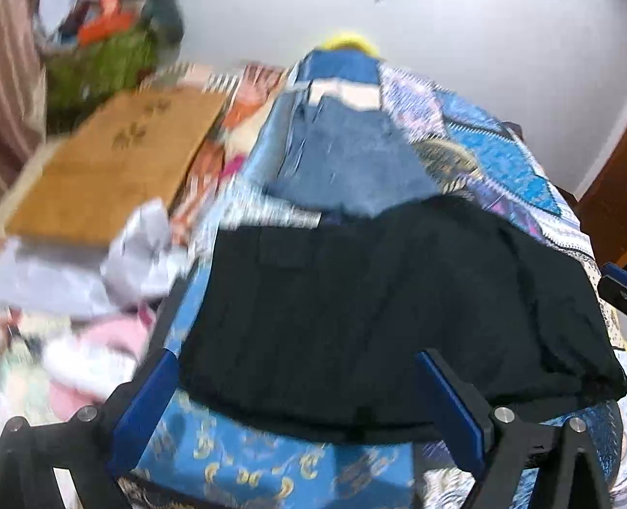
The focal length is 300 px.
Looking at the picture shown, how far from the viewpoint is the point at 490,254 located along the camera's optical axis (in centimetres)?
23.8

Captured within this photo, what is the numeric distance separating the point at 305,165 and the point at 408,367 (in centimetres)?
34.0

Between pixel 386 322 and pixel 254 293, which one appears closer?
pixel 386 322

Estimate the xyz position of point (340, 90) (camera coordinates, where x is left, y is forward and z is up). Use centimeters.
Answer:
(-6.6, 60.7, 37.5)

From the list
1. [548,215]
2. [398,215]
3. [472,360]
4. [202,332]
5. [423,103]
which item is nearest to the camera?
[472,360]

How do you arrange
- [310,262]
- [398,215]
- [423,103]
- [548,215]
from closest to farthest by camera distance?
[310,262], [398,215], [548,215], [423,103]

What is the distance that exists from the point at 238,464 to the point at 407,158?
47.6 centimetres

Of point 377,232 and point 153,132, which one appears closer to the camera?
point 377,232

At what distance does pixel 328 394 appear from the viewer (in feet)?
0.553

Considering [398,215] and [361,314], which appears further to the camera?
[398,215]

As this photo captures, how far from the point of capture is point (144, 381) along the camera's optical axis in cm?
7.9

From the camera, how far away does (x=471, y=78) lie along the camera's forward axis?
1.300 metres

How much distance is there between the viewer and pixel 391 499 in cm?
11.5

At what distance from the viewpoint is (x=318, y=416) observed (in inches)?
6.19

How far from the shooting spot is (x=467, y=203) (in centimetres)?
29.4

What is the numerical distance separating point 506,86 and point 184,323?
195.9 centimetres

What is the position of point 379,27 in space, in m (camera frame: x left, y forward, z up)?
(-0.351, 1.150, 1.140)

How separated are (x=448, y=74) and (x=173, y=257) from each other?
166.3 cm

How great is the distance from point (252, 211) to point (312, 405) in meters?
0.221

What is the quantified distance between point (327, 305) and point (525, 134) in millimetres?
2100

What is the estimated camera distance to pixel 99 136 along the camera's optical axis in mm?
470

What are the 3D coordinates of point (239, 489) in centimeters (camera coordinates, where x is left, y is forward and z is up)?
(4.0, 12.6, -13.3)

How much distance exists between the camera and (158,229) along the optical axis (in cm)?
35.9
